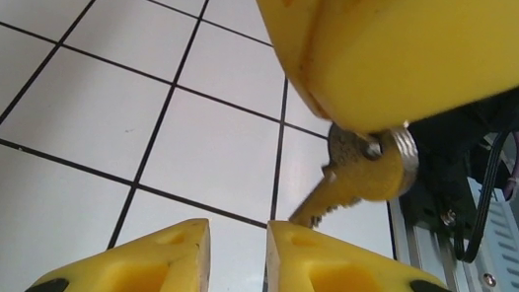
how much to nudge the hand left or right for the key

right by 0.022 m

